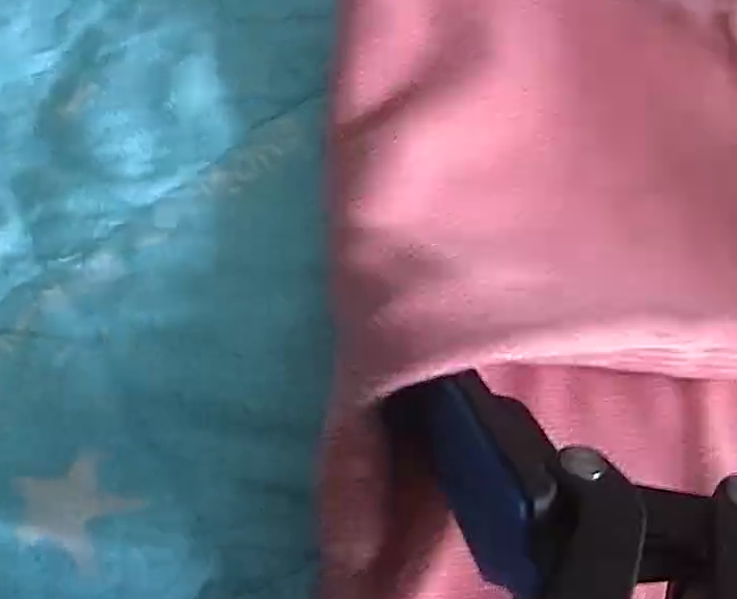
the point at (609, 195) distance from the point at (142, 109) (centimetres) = 13.0
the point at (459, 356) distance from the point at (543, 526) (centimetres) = 3.6
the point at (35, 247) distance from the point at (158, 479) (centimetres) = 7.3
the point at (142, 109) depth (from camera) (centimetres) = 17.2
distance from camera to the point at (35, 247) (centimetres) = 15.0
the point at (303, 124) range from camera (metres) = 0.172
